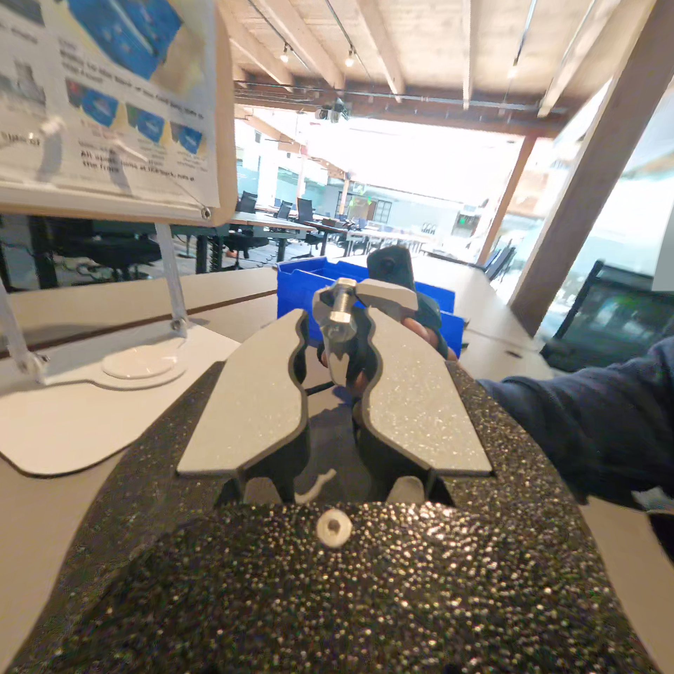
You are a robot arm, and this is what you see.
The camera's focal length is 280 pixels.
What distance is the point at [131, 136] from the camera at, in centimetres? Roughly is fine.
It's roughly 26 cm from the lens.
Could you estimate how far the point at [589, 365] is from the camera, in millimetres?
Estimated at 1378 mm.
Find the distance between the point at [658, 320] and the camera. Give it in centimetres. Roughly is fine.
Roughly 128 cm.
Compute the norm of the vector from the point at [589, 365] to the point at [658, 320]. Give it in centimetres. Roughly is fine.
About 32 cm, straight-line.
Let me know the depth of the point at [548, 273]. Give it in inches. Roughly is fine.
Roughly 60 in from the viewpoint.
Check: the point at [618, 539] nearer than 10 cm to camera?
no
